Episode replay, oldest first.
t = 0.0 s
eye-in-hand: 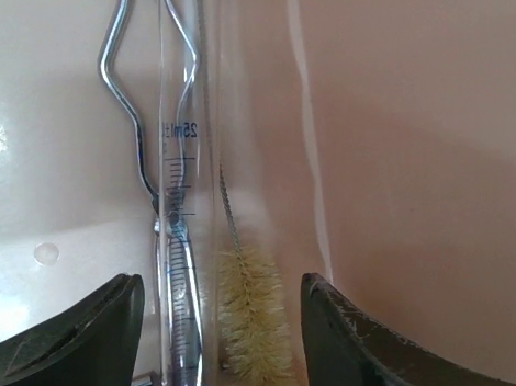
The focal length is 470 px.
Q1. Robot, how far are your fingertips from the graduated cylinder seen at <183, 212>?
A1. About 1.4 inches.

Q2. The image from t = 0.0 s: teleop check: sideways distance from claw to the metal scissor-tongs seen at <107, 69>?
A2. Left: 1.5 inches.

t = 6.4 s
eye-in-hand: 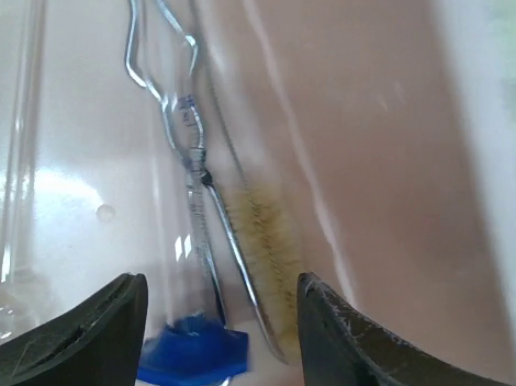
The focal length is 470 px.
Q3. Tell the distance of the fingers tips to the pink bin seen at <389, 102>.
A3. About 5.8 inches.

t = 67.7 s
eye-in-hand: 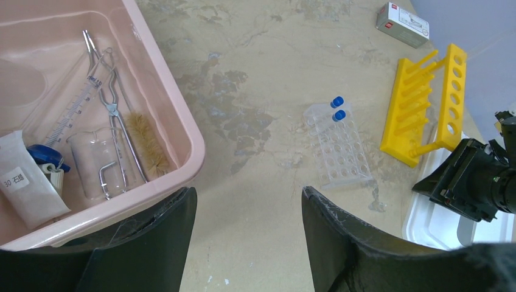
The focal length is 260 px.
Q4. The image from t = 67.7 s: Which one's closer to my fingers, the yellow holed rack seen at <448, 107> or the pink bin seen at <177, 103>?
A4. The pink bin.

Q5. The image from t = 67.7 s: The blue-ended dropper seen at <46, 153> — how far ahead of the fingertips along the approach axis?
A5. About 3.8 inches.

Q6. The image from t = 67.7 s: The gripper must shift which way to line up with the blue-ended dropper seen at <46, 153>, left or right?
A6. Left.

